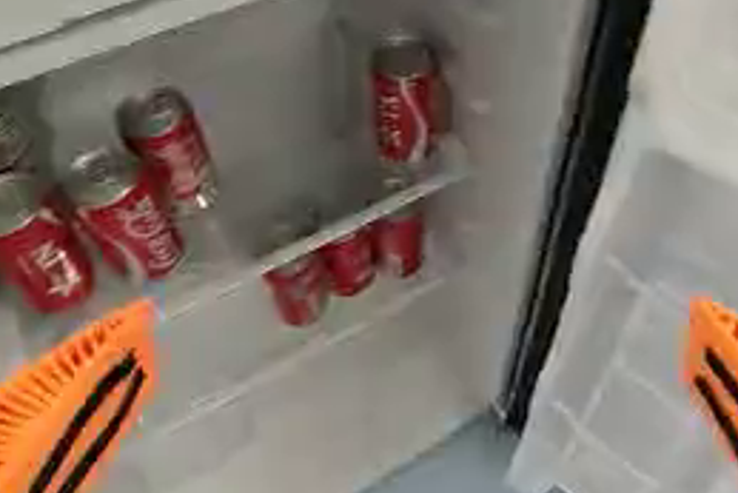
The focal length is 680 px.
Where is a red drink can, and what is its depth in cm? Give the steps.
Position in the image: (118, 206)
Opposite edges: (85, 155), (158, 277)
Apparent size = √((158 − 85)² + (277 − 155)²) = 142 px
True size ≈ 10.5 cm
Depth = focal length × true size / apparent size = 680 × 10.5 / 142 = 50.3 cm
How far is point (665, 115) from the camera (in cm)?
32.6
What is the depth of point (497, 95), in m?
0.525
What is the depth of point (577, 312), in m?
0.456
